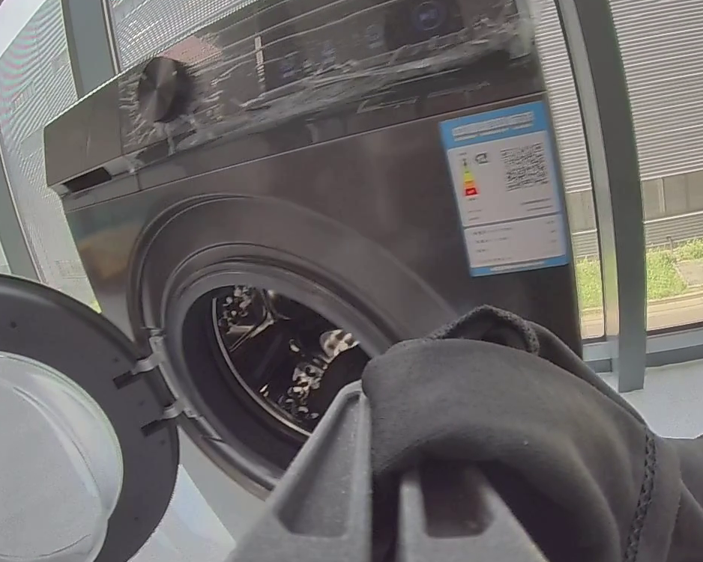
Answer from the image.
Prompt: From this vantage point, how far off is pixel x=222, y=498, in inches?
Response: About 25 inches from the camera.

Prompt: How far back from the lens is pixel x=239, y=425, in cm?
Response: 53 centimetres or so.

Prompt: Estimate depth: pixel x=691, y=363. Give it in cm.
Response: The camera is 78 centimetres from pixel x=691, y=363.

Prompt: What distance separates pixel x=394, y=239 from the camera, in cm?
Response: Depth: 28 centimetres.

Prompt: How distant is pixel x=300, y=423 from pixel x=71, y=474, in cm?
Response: Roughly 31 centimetres.

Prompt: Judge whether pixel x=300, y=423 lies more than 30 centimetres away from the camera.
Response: Yep

